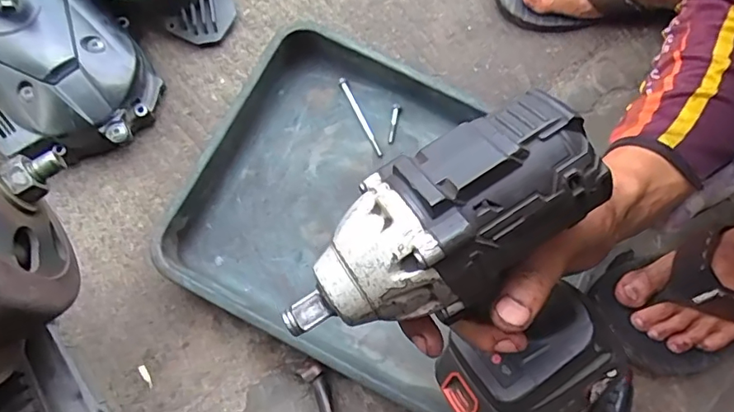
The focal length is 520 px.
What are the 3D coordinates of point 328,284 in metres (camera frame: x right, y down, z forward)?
(-0.016, 0.032, 0.212)

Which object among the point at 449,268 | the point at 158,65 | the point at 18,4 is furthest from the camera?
the point at 158,65

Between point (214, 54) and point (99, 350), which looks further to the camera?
point (214, 54)

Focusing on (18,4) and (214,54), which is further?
(214,54)

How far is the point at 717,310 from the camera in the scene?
1.508 ft

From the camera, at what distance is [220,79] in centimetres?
54.0

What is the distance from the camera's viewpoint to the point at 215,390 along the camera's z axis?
48.0cm

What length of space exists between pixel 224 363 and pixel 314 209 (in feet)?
0.547

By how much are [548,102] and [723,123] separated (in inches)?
6.58

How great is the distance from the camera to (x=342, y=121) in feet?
1.733

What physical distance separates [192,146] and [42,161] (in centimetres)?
29.1

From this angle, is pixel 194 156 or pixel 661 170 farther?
pixel 194 156

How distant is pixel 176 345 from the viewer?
1.599 ft

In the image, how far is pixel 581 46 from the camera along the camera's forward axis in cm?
55.0

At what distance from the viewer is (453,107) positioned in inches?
19.34

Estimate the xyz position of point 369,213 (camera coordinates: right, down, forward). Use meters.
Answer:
(0.001, 0.003, 0.215)

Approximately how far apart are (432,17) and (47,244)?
440 millimetres

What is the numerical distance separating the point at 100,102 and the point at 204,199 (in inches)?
5.08

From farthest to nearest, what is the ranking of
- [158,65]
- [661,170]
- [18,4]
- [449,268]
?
1. [158,65]
2. [18,4]
3. [661,170]
4. [449,268]

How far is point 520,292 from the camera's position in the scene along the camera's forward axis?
0.238 meters

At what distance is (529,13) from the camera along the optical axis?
0.537 m

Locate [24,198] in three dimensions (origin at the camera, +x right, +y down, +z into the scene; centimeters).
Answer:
(-15.3, -0.3, 23.3)
